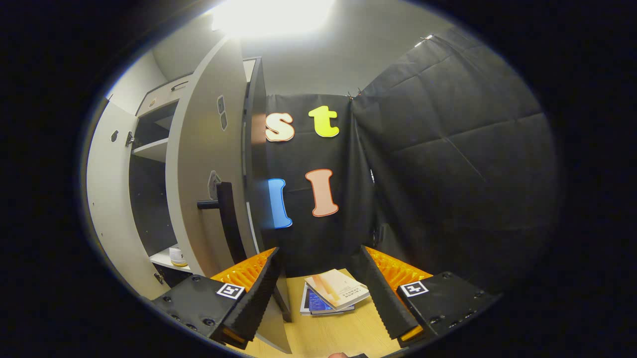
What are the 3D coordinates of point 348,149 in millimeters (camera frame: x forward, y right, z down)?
(989, 220, -323)

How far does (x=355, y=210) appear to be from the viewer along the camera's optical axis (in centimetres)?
99.7

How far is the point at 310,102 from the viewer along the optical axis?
0.96m

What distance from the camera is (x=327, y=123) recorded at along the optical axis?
3.165 feet

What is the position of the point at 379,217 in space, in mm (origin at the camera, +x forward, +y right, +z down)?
(976, 420, 167)

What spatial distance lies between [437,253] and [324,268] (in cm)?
70.0

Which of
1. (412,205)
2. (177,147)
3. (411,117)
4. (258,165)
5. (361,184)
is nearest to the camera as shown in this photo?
(177,147)

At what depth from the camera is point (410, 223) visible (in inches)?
27.08

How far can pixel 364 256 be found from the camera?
0.13m

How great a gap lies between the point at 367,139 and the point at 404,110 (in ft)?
1.24

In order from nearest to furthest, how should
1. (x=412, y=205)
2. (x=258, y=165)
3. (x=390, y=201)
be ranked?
(x=258, y=165)
(x=412, y=205)
(x=390, y=201)

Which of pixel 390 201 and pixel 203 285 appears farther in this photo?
pixel 390 201

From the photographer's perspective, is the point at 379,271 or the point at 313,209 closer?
the point at 379,271

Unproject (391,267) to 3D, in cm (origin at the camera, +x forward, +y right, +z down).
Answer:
(9.8, 5.7, 6.1)

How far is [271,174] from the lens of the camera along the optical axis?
0.86m

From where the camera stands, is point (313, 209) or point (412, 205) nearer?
point (412, 205)

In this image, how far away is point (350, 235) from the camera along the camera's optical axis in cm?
99.7

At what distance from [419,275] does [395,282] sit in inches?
0.81

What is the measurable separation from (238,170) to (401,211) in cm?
76.4

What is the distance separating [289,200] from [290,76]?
1.05m

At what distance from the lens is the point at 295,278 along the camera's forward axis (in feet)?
2.93

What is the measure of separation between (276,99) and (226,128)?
3.062 feet

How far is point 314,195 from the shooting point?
92.0 centimetres
